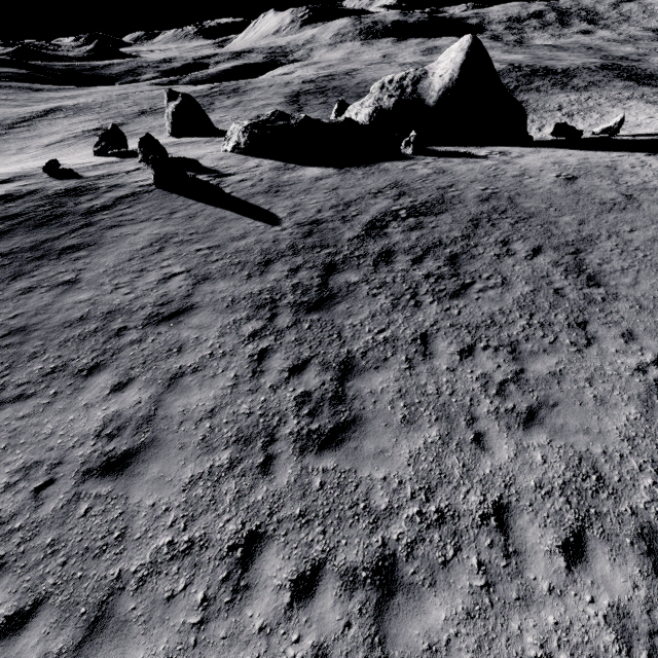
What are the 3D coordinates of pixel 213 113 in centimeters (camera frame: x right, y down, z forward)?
(-1783, -3320, 5072)

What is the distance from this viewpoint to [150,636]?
4.54 metres

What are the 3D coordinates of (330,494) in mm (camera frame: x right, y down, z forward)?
(27, 2906, 5793)

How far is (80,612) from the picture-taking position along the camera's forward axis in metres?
4.76

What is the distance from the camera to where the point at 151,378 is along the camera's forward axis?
25.6ft

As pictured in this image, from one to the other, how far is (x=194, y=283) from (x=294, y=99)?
2305 inches

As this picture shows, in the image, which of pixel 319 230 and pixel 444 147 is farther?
pixel 444 147

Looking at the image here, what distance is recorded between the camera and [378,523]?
542 centimetres

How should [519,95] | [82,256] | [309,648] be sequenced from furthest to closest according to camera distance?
[519,95] > [82,256] > [309,648]

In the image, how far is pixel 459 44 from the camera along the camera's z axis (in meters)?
24.7

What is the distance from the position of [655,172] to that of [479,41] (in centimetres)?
1632

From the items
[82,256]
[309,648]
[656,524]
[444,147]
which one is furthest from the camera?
[444,147]

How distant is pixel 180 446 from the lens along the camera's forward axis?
6.55 m

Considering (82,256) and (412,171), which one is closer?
(82,256)

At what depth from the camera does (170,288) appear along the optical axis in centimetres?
1023

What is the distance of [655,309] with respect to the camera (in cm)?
881

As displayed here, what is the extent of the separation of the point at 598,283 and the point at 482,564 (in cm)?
889

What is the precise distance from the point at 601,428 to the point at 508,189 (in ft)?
39.8

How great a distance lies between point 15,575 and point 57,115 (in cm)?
7606

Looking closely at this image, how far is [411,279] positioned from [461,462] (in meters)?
5.77

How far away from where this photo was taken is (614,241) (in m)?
11.4

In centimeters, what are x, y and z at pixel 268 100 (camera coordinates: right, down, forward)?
(-1014, -3857, 5547)

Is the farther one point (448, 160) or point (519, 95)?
point (519, 95)
